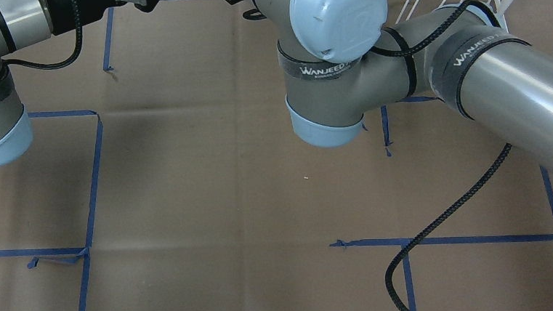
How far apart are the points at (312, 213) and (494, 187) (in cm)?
29.0
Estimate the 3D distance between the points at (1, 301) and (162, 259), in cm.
25.1
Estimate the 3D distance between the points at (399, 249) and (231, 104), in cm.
35.8
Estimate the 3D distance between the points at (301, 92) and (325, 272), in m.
0.392
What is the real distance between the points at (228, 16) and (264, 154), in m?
0.285
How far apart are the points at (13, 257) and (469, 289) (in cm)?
69.4
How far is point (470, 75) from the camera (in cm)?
43.0
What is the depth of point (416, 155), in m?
0.832
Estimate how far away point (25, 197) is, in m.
0.837
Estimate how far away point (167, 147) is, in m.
0.862
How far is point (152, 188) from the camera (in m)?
0.832
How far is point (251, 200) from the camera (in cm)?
81.4
